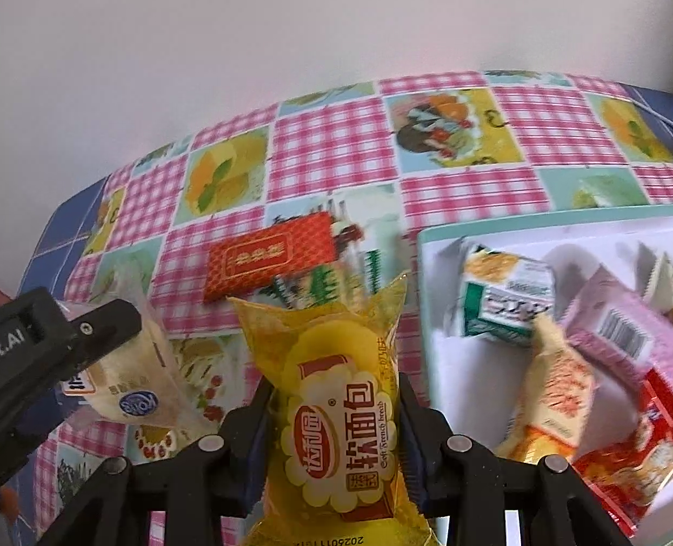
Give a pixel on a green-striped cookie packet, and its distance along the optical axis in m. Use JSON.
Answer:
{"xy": [325, 286], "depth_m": 0.219}

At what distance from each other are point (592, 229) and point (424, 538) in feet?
0.769

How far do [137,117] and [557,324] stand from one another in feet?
1.776

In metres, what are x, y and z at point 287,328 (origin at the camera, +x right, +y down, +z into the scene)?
(-0.016, 0.018, 0.108)

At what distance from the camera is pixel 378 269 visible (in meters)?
0.229

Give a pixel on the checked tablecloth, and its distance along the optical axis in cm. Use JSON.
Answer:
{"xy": [336, 146], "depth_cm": 31.4}

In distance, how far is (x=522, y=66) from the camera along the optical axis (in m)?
0.308

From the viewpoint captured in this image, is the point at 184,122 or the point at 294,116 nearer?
the point at 294,116

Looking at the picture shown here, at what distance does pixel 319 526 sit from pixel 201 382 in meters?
0.186

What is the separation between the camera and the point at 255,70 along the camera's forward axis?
0.343 m

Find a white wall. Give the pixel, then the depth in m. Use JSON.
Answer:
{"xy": [271, 21], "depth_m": 0.291}

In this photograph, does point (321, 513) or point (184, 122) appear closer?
point (321, 513)

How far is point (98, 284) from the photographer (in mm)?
331

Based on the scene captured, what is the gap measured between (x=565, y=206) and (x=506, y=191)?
54 mm

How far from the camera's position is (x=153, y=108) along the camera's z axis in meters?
0.377

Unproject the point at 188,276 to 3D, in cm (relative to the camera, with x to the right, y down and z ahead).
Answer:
(-13.7, 0.2, 28.8)

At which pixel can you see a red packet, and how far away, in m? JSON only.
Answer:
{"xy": [271, 256], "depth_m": 0.258}

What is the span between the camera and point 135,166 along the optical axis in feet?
1.404

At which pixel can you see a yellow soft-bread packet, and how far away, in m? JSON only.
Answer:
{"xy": [336, 416], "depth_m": 0.083}

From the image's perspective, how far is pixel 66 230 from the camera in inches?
17.59

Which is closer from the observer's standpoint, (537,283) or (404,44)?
(537,283)

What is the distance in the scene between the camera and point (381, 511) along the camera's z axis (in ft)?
0.242
